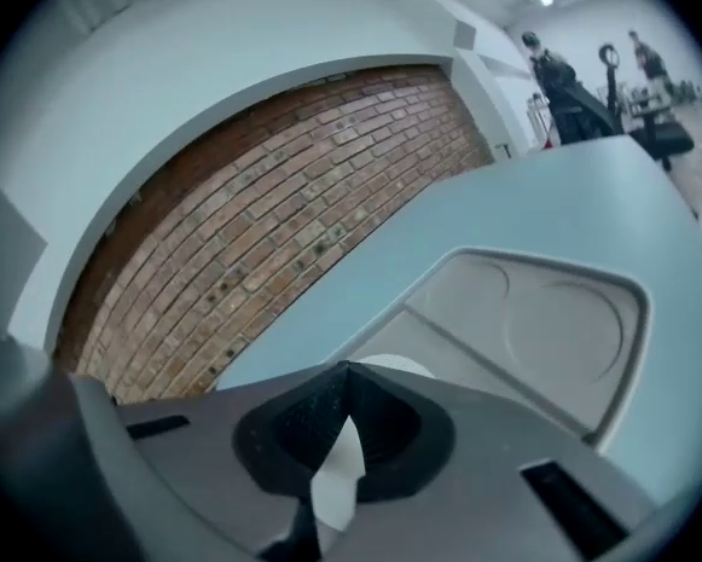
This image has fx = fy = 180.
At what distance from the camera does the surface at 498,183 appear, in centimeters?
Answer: 36.8cm
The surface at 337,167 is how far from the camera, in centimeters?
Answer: 66.0cm
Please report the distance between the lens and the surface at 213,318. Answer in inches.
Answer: 22.0in
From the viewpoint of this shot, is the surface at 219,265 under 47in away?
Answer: yes
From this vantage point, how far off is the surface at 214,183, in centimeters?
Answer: 50.4cm
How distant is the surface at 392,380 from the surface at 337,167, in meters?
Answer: 0.770m
